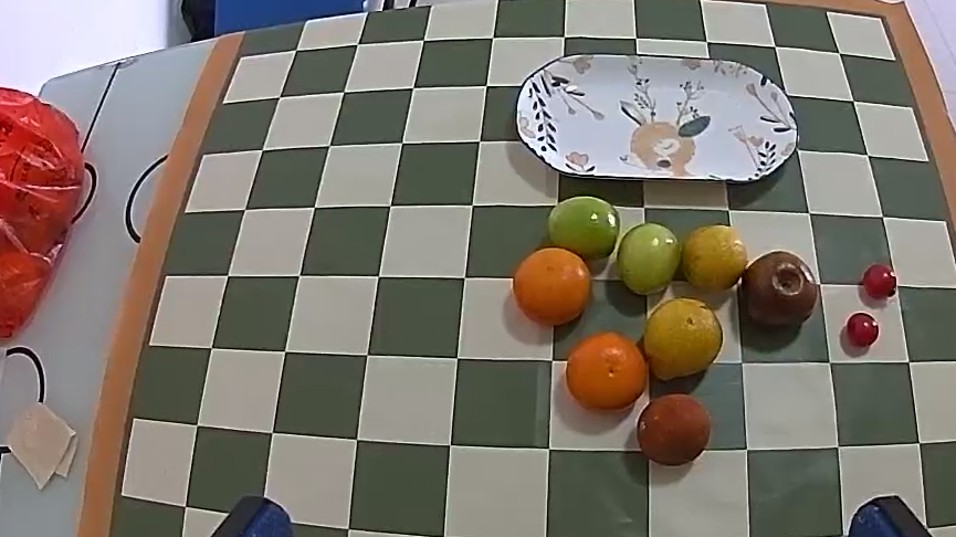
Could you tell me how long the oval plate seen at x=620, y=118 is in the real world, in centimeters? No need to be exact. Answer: Roughly 28 centimeters at its longest.
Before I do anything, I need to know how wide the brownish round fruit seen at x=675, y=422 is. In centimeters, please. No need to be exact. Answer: I'd say 6 centimeters.
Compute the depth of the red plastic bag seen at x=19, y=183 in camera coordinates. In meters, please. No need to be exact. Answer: Around 0.56 meters.
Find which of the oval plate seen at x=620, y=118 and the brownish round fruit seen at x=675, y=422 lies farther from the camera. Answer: It's the oval plate.
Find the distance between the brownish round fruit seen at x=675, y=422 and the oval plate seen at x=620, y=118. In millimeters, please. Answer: ~328 millimeters
